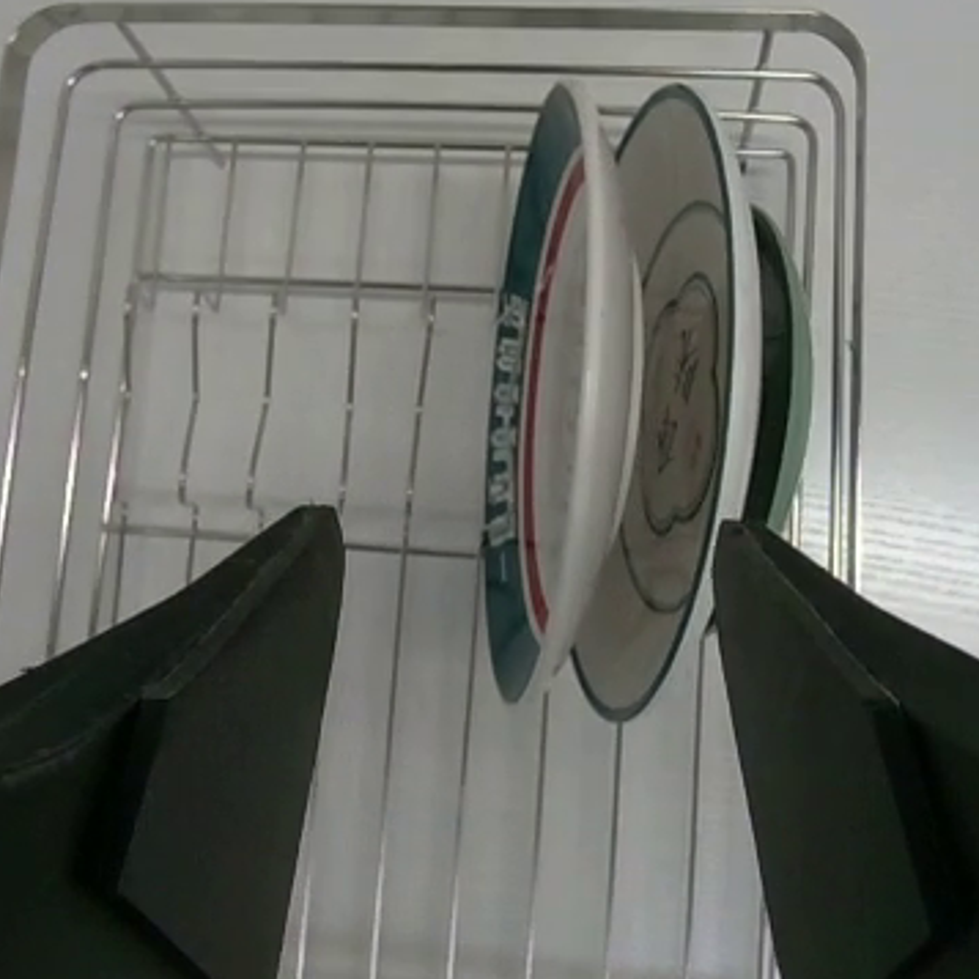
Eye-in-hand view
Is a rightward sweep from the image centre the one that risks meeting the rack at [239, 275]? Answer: no
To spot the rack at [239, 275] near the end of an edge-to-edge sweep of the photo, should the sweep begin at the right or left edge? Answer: right
